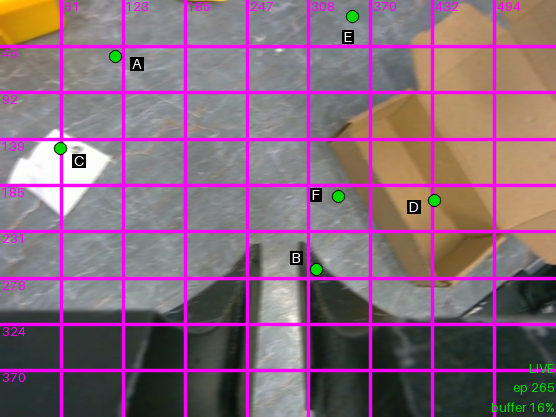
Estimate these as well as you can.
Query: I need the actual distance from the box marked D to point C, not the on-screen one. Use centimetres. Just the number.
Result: 38.2
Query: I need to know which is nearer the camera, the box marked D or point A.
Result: point A
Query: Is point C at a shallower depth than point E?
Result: yes
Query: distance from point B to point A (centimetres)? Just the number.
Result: 31.6
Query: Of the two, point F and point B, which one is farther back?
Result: point F
